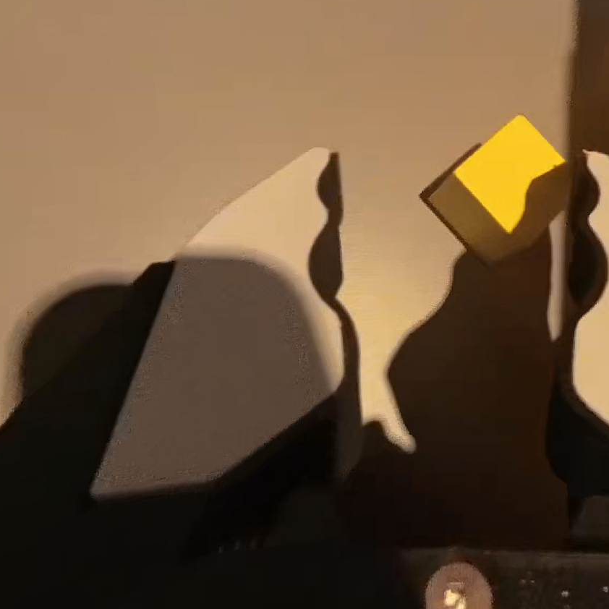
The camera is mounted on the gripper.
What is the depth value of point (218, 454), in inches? 2.8
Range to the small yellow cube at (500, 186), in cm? 12.6
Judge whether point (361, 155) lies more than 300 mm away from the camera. no
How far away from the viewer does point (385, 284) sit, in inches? 5.9
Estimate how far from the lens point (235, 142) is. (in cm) 15.2
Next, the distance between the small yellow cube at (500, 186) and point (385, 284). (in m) 0.040
